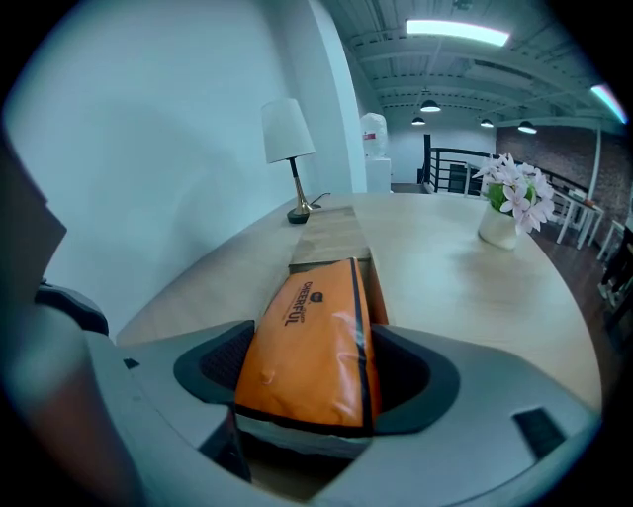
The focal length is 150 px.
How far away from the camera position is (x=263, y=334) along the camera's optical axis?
0.10 metres

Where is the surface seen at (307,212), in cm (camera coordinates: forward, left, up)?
(50.6, 2.6, 13.5)

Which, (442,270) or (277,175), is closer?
(442,270)

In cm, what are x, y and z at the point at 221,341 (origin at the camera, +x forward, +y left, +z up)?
(6.7, 5.2, -5.0)

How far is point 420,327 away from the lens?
0.16 meters

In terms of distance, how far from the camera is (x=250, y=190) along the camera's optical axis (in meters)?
0.60

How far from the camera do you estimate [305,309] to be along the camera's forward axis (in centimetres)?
10.3

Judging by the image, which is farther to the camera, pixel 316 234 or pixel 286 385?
pixel 316 234

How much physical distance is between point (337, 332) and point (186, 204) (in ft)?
1.85

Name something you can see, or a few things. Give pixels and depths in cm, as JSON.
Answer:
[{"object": "container", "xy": [331, 244], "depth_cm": 22.2}, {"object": "orange tissue pack", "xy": [311, 337], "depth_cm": 8.4}]

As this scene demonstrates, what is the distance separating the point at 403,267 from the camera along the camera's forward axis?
0.25 meters

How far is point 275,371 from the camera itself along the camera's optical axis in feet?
0.23

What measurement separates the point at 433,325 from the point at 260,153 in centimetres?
81.7

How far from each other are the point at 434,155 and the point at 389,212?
13.088ft

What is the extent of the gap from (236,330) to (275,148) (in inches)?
18.03

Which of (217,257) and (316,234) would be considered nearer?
(316,234)

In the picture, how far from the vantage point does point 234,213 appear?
55.3cm

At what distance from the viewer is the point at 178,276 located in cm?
38.7
